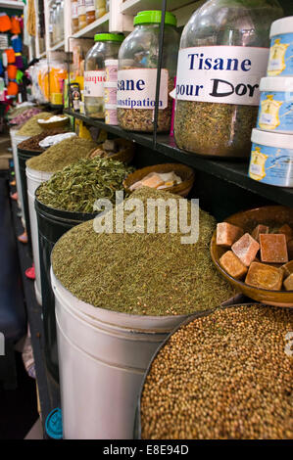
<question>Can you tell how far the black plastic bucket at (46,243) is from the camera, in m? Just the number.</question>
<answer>1.378</answer>
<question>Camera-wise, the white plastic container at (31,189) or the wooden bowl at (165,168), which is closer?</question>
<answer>wooden bowl</answer>
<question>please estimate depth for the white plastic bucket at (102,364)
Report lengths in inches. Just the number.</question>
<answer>40.0</answer>
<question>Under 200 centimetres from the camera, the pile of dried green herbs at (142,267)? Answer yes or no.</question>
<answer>Yes.</answer>
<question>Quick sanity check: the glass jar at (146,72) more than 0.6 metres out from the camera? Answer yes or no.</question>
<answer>Yes.</answer>
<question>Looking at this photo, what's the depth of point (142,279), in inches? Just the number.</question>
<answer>39.7</answer>
